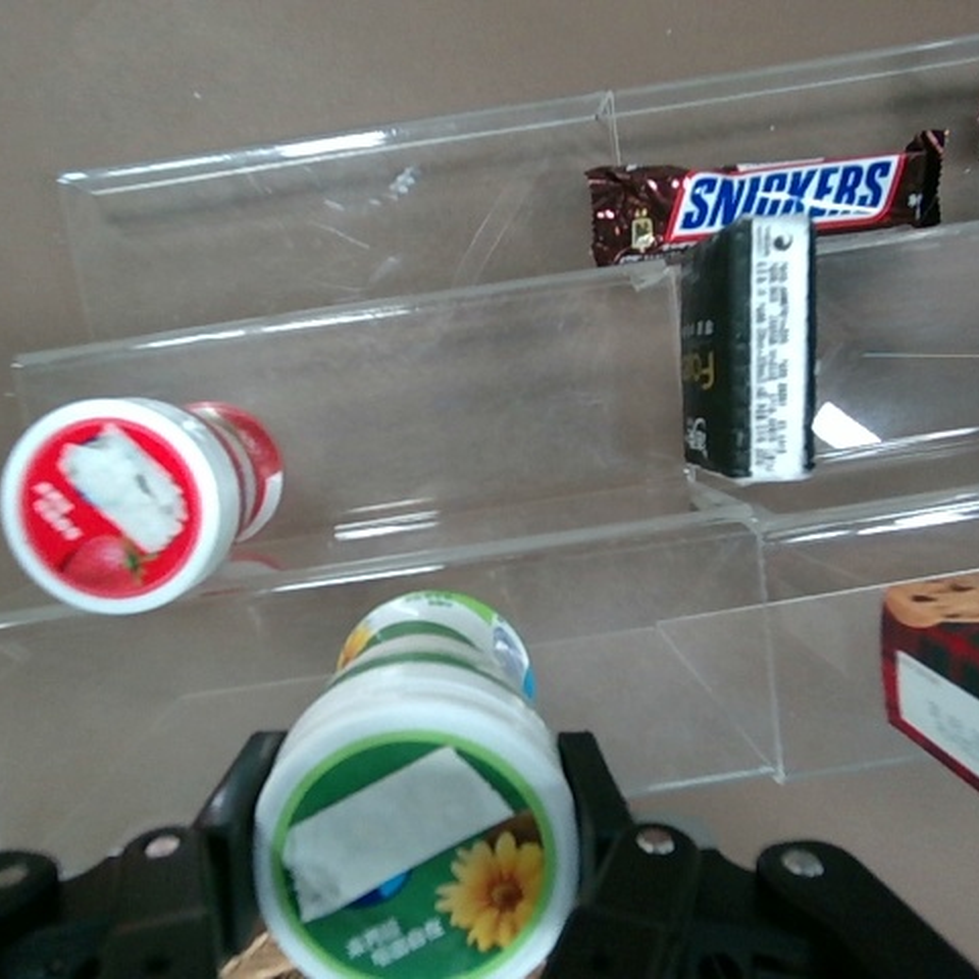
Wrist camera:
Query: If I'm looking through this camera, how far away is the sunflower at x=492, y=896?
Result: About 12.5 centimetres.
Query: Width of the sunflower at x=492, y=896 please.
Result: About 1.5 centimetres.
